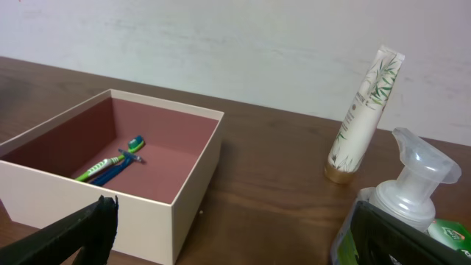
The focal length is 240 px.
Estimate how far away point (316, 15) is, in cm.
48.7
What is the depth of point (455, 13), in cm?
44.2
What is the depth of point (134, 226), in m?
0.212
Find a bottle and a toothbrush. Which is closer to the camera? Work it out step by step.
Bottle: pixel (352, 140), depth ≈ 33.9 cm
Toothbrush: pixel (136, 143), depth ≈ 38.8 cm
Comparison: 33.9 < 38.8
Answer: bottle
